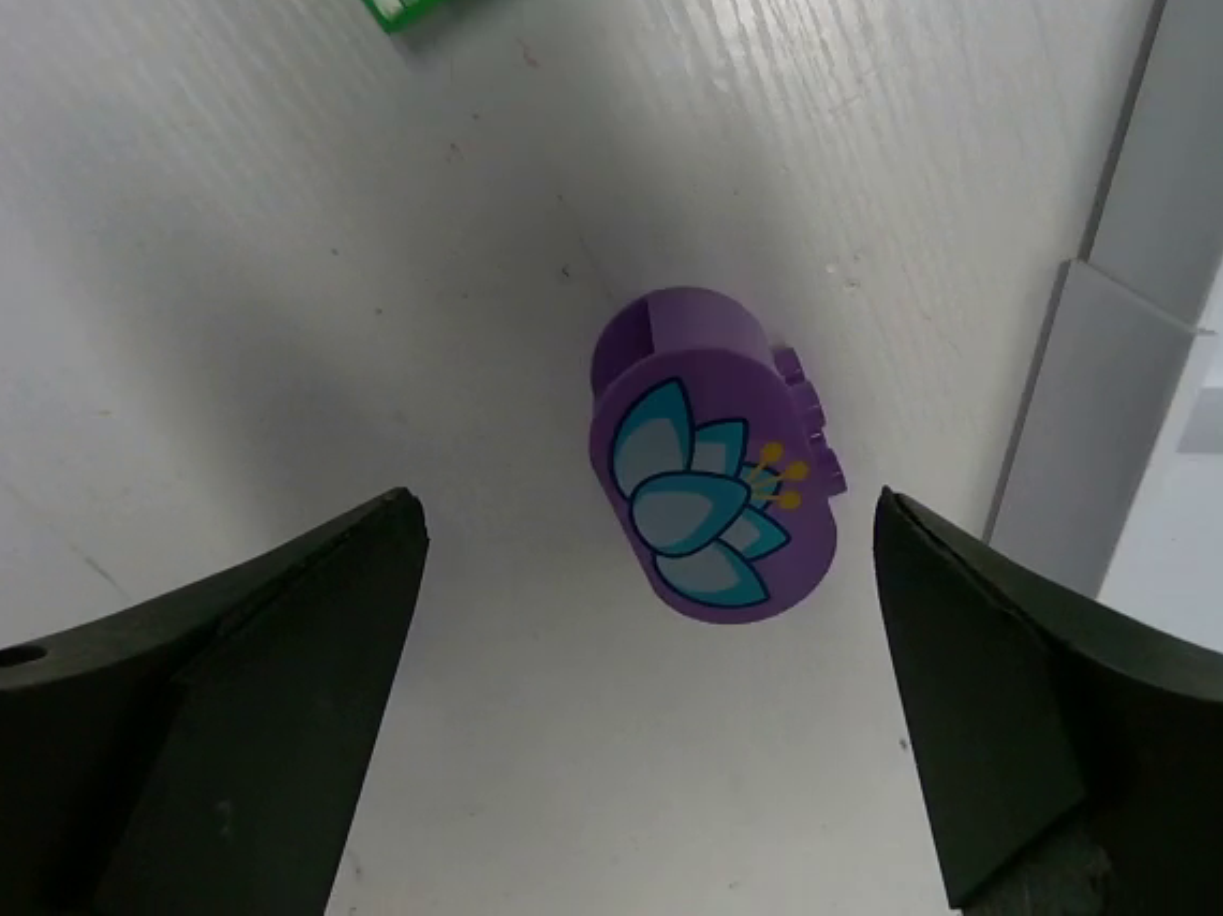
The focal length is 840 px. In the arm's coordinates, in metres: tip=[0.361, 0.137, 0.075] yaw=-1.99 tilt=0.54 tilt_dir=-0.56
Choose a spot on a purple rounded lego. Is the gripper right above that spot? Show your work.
Purple rounded lego: pixel (713, 460)
Going straight down, the gripper lands at: (647, 507)
Error right in the image ≈ 0.012 m
Error up in the image ≈ 0.010 m
Image right, in the arm's axes = (cos(yaw), sin(yaw)) = (cos(-1.99), sin(-1.99)) = (-0.407, -0.913)
Image up, in the arm's axes = (-sin(yaw), cos(yaw)) = (0.913, -0.407)
Move = error right × image right + error up × image up = 0.012 × (-0.407, -0.913) + 0.010 × (0.913, -0.407) = (0.004, -0.015) m
Goal = tip + move = (0.361, 0.137) + (0.004, -0.015) = (0.365, 0.122) m
Length of the move = √(0.004² + (-0.015)²) = 0.016 m
Lined up (within 0.02 m)? 0.016 < 0.02, so yes
